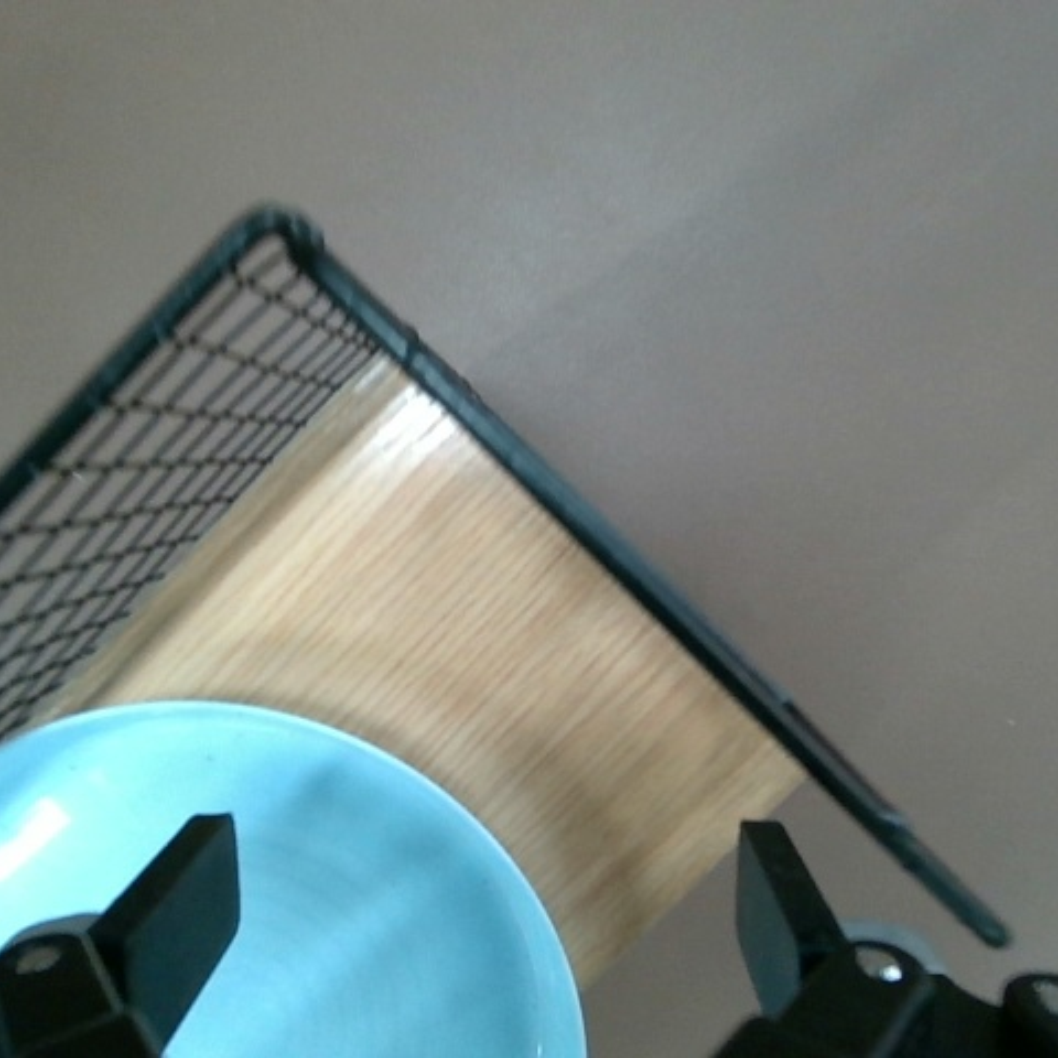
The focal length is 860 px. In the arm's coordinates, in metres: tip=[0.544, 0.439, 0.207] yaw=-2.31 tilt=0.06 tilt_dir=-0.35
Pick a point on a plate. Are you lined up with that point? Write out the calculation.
Plate: pixel (362, 907)
Spot straight below the gripper: (512, 751)
Offset right in the image ≈ -0.039 m
Offset up in the image ≈ -0.039 m
Image right, in the arm's axes = (cos(yaw), sin(yaw)) = (cos(-2.31), sin(-2.31)) = (-0.674, -0.739)
Image up, in the arm's axes = (-sin(yaw), cos(yaw)) = (0.739, -0.674)
Move = offset right · image right + offset up · image up = -0.039 · (-0.674, -0.739) + (-0.039) · (0.739, -0.674) = (-0.003, 0.055) m
Target = tip + move = (0.544, 0.439) + (-0.003, 0.055) = (0.541, 0.494) m
Length of the move = √((-0.003)² + 0.055²) = 0.055 m
Lined up (within 0.02 m)? 0.055 ≥ 0.02, so no
